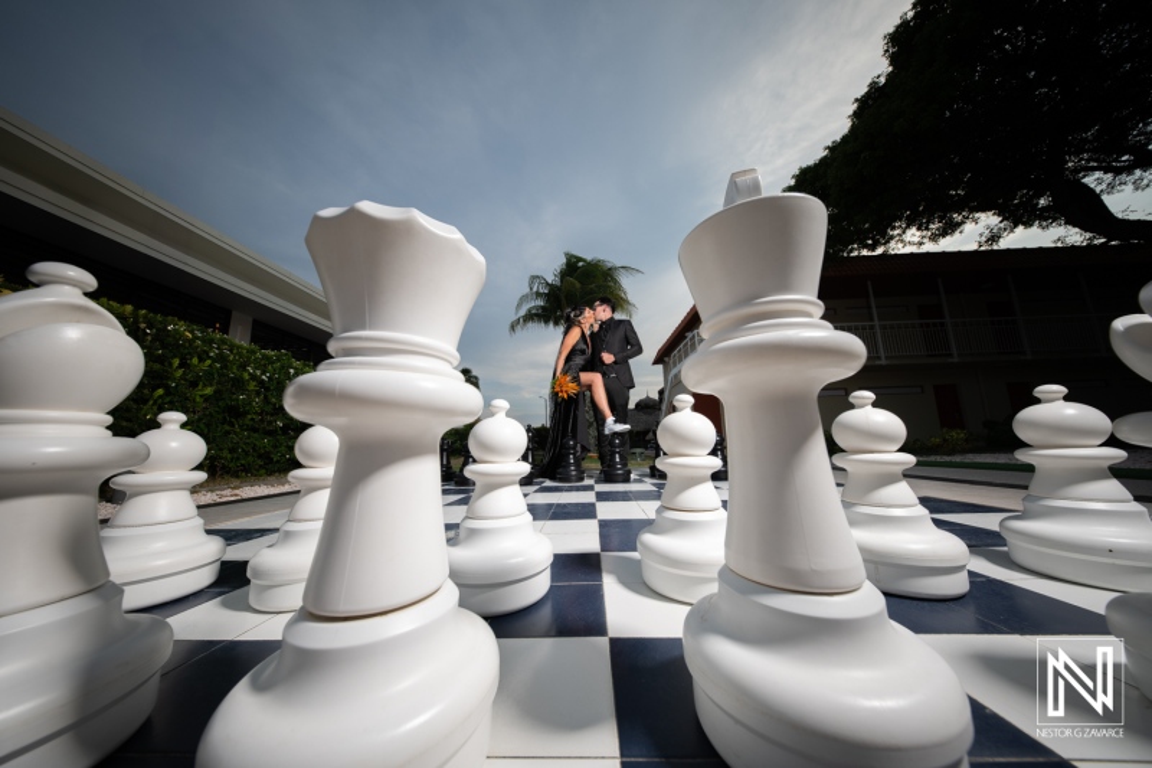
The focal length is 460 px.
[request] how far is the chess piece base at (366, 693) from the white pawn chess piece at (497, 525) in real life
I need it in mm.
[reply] 329 mm
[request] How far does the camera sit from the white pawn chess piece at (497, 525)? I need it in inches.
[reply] 30.6 in
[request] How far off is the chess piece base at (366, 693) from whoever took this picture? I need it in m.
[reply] 0.466 m
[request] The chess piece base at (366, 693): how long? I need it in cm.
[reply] 30.8 cm
